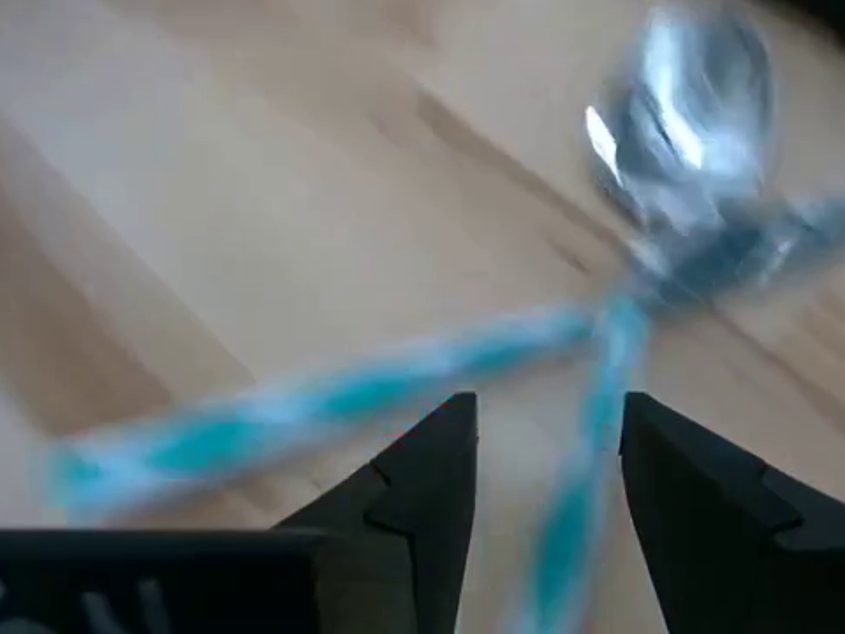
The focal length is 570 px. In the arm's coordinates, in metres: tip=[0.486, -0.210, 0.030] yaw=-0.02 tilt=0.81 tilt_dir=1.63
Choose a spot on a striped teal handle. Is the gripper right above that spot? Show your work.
Striped teal handle: pixel (143, 460)
Going straight down, the gripper lands at: (553, 440)
Error right in the picture ≈ -0.088 m
Error up in the picture ≈ -0.006 m
Picture right, in the arm's axes = (cos(yaw), sin(yaw)) = (cos(-0.02), sin(-0.02)) = (1.000, -0.020)
Picture up, in the arm's axes = (-sin(yaw), cos(yaw)) = (0.020, 1.000)
Move = error right × picture right + error up × picture up = -0.088 × (1.000, -0.020) + (-0.006) × (0.020, 1.000) = (-0.088, -0.004) m
Goal = tip + move = (0.486, -0.210) + (-0.088, -0.004) = (0.398, -0.214) m
Length of the move = √((-0.088)² + (-0.004)²) = 0.088 m
Lined up (within 0.02 m)? 0.088 ≥ 0.02, so no
